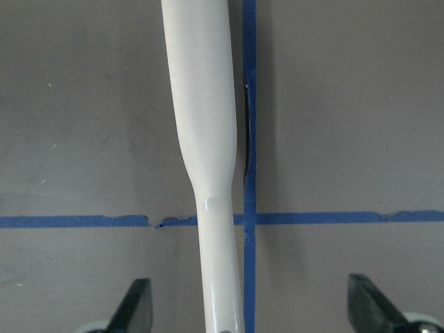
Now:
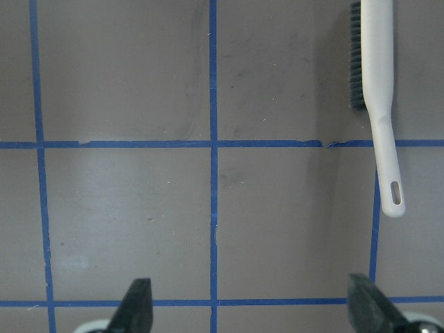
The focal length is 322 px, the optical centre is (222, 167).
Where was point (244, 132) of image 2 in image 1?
[11, 204]
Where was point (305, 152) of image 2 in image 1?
[120, 235]
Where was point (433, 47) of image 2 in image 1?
[339, 50]
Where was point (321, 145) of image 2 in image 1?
[147, 223]
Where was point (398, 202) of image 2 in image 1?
out of view
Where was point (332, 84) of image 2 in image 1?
[158, 120]
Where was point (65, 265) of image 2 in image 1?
out of view
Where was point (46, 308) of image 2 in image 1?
out of view
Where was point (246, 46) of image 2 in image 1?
out of view
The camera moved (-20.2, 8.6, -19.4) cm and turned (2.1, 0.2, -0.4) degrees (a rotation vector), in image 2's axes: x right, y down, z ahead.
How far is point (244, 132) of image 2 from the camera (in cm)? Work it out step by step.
Match in image 1: (11, 204)
Lens distortion: small
Without the rotation = (11, 204) rotated by (-2.1, -0.2, 0.4) degrees = (8, 215)
Disparity in x = 8 - 244 = -236 px
Pixels from centre = 8 - 222 = -214 px
Depth = (focal length * move right - pixels from centre * move ahead) / disparity = (322 * (-20.2) - (-214) * (-19.4)) / (-236) = (-6504.4 - 4151.6) / (-236) = -10656 / (-236) = 45.2 cm
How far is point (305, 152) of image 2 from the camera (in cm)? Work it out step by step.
Match in image 1: (120, 235)
Lens distortion: small
Without the rotation = (120, 235) rotated by (-2.1, -0.2, 0.4) degrees = (117, 247)
Disparity in x = 117 - 305 = -188 px
Pixels from centre = 117 - 222 = -105 px
Depth = (focal length * move right - pixels from centre * move ahead) / disparity = (322 * (-20.2) - (-105) * (-19.4)) / (-188) = (-6504.4 - 2037) / (-188) = -8541.4 / (-188) = 45.4 cm
